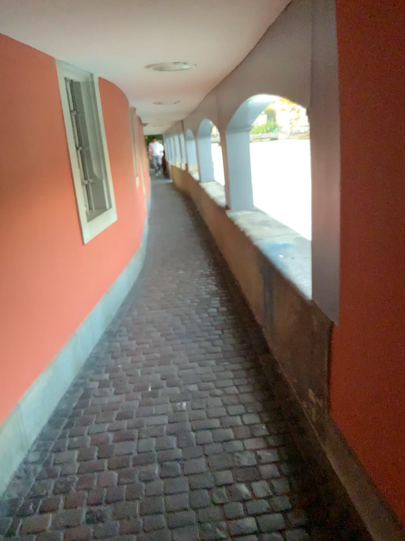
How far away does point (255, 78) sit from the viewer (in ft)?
9.83

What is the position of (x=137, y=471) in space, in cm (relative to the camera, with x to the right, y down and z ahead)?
(-29, 90, 204)

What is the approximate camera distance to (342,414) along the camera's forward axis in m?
1.84

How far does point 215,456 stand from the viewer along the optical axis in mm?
2091

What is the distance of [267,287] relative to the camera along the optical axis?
9.63 ft

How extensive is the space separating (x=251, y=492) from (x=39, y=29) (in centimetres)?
232

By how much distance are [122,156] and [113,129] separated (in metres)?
0.30

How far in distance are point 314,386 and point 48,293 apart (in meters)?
1.54

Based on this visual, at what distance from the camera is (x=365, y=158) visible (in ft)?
4.58

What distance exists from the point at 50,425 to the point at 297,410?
4.31 feet

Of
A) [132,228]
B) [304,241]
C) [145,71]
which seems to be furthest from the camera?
[132,228]

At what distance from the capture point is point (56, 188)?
282 cm

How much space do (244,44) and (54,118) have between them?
4.14 feet

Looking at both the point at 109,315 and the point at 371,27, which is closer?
the point at 371,27

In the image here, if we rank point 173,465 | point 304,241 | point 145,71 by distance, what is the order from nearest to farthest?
point 173,465 < point 304,241 < point 145,71

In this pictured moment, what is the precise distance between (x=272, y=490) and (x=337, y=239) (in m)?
1.05

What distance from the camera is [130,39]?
250 centimetres

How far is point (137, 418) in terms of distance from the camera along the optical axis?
243 centimetres

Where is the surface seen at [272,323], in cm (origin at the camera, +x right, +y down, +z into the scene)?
(45, 34, 290)

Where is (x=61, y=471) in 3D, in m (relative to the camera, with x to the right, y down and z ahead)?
(-0.65, 0.92, 2.09)

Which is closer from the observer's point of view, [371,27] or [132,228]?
[371,27]

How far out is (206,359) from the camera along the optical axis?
3016 mm

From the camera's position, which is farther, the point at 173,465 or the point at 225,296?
the point at 225,296
